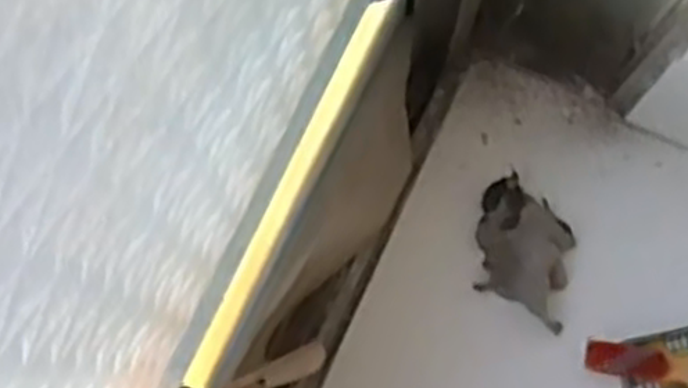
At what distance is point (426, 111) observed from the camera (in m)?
1.349

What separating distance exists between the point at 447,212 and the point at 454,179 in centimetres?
4.5

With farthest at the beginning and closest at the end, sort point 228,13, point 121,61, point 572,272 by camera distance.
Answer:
point 572,272 > point 228,13 > point 121,61

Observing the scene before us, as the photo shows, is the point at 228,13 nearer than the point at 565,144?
Yes

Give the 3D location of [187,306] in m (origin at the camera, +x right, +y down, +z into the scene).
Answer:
(-0.104, 0.076, 0.671)

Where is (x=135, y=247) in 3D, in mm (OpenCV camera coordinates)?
(-102, 26, 490)

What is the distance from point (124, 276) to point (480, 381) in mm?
890

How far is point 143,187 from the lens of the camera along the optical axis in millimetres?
457

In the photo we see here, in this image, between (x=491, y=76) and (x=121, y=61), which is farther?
(x=491, y=76)

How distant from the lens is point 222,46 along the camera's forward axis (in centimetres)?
47.3

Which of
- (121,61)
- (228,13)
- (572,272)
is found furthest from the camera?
(572,272)

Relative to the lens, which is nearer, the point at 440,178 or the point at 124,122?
the point at 124,122

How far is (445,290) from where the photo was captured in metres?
1.315

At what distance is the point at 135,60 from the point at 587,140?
104.8 centimetres

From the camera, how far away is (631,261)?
1.324 metres

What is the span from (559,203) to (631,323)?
181 mm

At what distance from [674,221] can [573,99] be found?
0.208m

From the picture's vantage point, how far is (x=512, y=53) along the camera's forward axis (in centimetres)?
135.6

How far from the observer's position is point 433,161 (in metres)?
1.340

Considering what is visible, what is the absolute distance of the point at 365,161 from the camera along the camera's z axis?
114.3 centimetres

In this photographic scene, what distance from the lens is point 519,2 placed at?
1.238 m

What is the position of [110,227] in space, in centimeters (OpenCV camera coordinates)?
(-10.2, 1.5, 43.6)

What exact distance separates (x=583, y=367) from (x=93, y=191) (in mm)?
998
